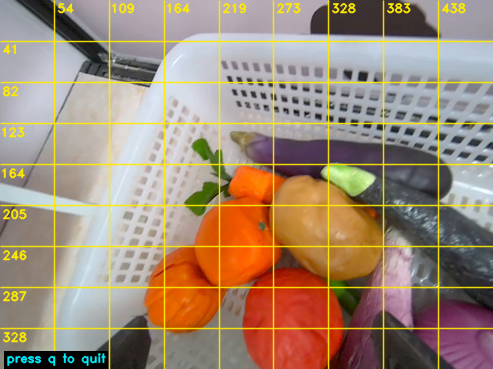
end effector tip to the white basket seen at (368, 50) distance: 163 mm
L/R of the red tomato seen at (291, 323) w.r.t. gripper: Right
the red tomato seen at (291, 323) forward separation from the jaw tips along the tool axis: 39 mm
